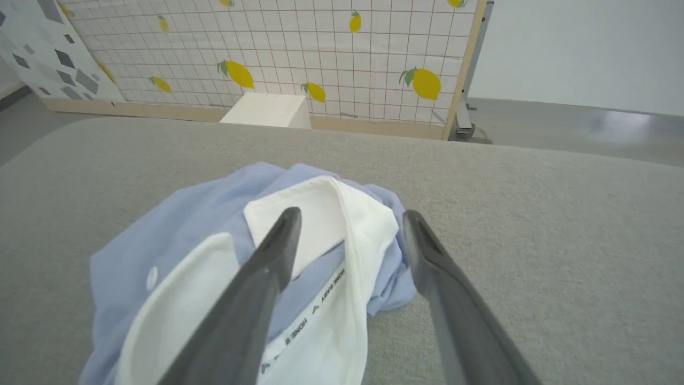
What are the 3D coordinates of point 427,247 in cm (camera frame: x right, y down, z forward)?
(2.9, 1.9, 9.0)

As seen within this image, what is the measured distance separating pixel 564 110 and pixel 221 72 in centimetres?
118.7

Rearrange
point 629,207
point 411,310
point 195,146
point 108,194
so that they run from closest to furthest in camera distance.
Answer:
point 411,310 < point 629,207 < point 108,194 < point 195,146

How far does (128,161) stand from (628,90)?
1.30 meters

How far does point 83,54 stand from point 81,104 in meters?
0.34

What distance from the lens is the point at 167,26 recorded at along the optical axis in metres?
0.79

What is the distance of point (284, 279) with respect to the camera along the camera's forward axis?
0.09 meters

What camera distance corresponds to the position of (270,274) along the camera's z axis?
79 mm

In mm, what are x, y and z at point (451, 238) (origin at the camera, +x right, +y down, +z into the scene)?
(97, 42, 236)

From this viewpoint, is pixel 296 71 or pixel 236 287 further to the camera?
pixel 296 71

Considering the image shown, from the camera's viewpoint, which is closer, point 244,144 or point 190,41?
point 244,144

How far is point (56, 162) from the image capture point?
35.9 centimetres

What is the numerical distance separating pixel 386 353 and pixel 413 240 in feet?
0.41

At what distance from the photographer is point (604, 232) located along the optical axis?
0.23m

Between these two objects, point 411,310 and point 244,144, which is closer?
point 411,310

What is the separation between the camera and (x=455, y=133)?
0.88m

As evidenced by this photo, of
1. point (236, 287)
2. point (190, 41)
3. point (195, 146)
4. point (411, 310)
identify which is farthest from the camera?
point (190, 41)

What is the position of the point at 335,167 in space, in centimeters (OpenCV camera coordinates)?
(-0.8, -2.7, 30.7)

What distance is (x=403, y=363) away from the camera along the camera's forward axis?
174 millimetres

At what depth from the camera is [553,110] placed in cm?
91.3

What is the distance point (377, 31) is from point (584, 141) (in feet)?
2.55

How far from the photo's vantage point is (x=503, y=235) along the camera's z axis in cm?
23.6

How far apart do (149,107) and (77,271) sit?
43.02 inches
